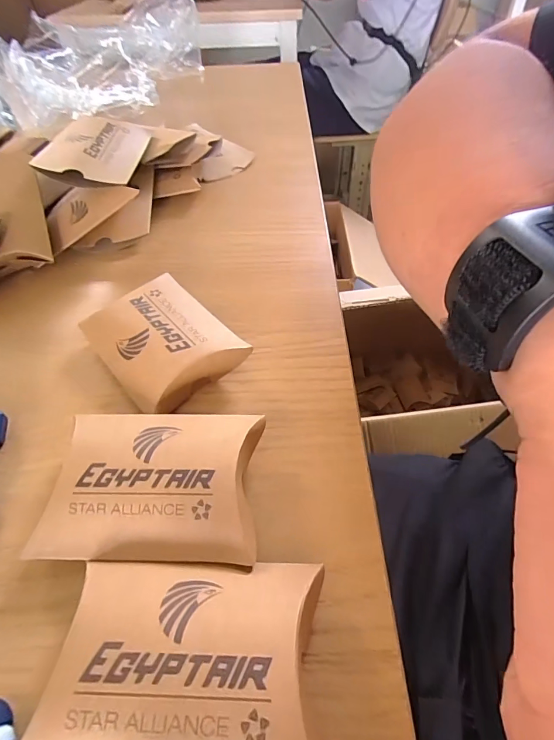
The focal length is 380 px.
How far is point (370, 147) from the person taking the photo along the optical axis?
1.35 meters

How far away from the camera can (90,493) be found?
0.13m

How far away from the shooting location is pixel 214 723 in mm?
89

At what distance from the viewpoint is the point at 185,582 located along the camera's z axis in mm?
116

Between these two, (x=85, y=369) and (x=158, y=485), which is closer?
(x=158, y=485)

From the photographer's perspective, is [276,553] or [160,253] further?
[160,253]

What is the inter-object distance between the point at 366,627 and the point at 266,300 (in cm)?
16.1

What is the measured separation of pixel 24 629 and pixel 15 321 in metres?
0.16

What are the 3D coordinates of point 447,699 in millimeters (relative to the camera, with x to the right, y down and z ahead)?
(120, 231, 266)

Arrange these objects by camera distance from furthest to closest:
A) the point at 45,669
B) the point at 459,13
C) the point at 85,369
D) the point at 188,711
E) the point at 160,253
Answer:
the point at 459,13 > the point at 160,253 > the point at 85,369 > the point at 45,669 > the point at 188,711

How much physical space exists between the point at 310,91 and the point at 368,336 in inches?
35.66

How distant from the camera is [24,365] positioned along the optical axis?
0.639 ft

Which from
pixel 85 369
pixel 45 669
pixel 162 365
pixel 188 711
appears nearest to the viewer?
pixel 188 711

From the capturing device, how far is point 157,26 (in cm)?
50.0

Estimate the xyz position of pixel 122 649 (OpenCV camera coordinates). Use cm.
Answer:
(-4.1, 7.4, 10.1)

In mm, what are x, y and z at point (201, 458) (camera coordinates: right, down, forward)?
(-27, 32, 136)

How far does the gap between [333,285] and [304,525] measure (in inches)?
5.55

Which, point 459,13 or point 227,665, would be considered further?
point 459,13

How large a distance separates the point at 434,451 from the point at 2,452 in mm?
532

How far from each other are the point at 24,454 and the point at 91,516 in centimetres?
5.7

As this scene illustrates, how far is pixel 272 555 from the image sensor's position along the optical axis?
131 mm

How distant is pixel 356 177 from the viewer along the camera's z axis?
1.48 m

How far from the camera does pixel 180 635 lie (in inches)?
4.04
